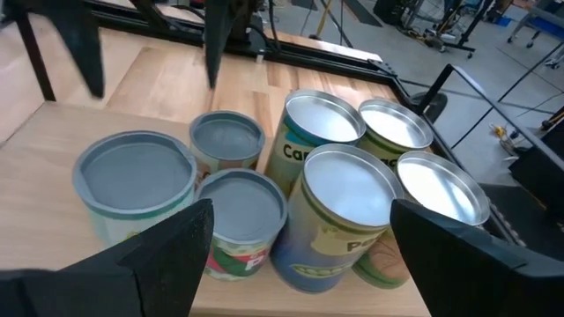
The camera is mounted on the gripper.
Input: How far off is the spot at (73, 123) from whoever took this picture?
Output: ~11.2 in
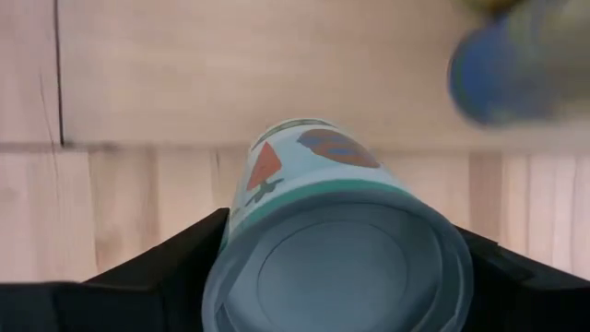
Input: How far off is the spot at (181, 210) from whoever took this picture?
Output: ~9.0 in
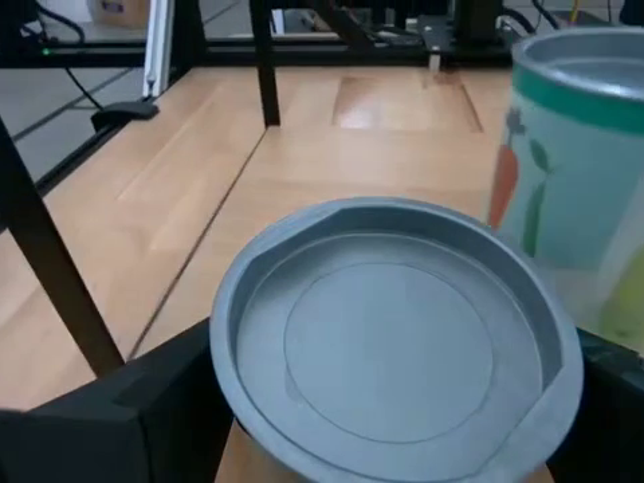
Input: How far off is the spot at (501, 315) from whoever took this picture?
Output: ~3.3 in
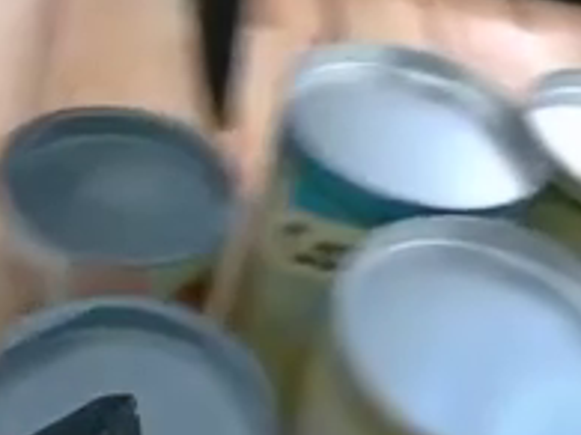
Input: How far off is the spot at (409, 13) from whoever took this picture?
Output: ~23.2 in
